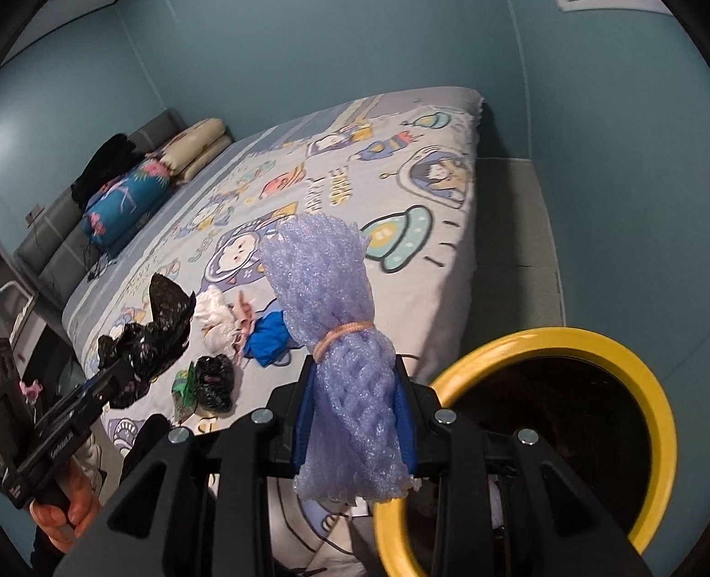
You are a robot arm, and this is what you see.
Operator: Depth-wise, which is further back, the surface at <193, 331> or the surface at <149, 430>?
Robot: The surface at <193, 331>
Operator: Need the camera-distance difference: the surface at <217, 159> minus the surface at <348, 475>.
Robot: 1540 mm
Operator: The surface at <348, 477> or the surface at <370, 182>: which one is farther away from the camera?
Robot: The surface at <370, 182>
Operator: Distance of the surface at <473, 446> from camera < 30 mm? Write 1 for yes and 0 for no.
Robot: 0
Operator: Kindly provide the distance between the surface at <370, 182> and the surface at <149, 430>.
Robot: 647 mm
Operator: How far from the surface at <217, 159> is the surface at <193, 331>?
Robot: 1635 mm
